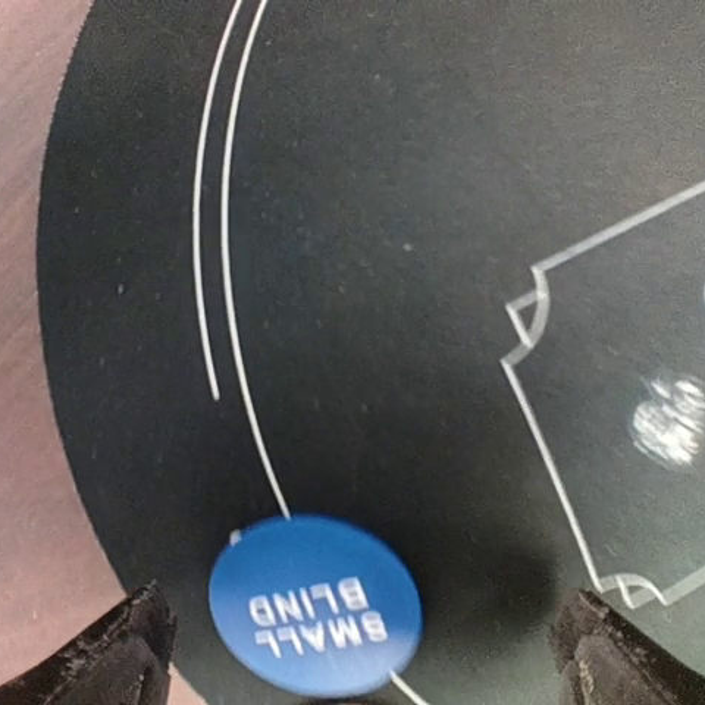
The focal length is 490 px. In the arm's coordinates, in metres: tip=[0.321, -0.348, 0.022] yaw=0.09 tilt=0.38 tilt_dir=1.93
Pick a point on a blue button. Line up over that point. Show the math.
Blue button: pixel (316, 608)
Spot straight below the gripper: (364, 607)
Offset right in the picture ≈ -0.011 m
Offset up in the picture ≈ -0.001 m
Picture right, in the arm's axes = (cos(yaw), sin(yaw)) = (cos(0.09), sin(0.09)) = (0.996, 0.090)
Picture up, in the arm's axes = (-sin(yaw), cos(yaw)) = (-0.090, 0.996)
Move = offset right × picture right + offset up × picture up = -0.011 × (0.996, 0.090) + (-0.001) × (-0.090, 0.996) = (-0.011, -0.002) m
Goal = tip + move = (0.321, -0.348) + (-0.011, -0.002) = (0.310, -0.350) m
Length of the move = √((-0.011)² + (-0.002)²) = 0.011 m
Already lined up (within 0.02 m)? 0.011 < 0.02, so yes
